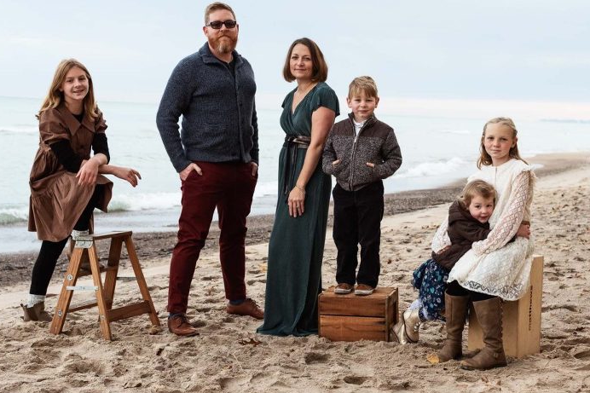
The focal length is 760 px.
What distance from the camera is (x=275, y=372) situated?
13.2 ft

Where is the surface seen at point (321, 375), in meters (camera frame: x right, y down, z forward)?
(0.14, 0.94, 4.00)

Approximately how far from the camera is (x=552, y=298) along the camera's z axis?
5.46m

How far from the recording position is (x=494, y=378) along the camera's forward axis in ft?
12.5

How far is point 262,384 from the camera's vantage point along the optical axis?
3882 millimetres

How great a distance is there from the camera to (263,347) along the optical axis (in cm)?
454

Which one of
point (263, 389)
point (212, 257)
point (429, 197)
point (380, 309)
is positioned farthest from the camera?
point (429, 197)

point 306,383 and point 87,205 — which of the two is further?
point 87,205

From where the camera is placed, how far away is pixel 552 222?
29.4 ft

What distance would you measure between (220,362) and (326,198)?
1.23 metres

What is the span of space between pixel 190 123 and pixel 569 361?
261cm

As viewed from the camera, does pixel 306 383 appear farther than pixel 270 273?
No

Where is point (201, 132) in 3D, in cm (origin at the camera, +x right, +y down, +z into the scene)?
(-58, -40, 476)

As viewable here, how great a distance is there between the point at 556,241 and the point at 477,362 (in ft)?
13.1

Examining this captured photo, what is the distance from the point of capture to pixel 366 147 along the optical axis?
14.7ft

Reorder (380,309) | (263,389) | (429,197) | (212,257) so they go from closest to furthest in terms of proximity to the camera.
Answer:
(263,389) → (380,309) → (212,257) → (429,197)

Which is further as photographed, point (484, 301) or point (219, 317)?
point (219, 317)

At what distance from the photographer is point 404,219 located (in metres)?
11.0

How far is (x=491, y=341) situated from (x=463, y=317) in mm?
208

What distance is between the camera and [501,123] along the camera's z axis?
4015mm

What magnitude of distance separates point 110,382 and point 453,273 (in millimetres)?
1862

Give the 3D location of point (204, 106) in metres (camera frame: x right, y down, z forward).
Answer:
(-0.57, -0.56, 4.75)

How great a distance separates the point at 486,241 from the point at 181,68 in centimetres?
211
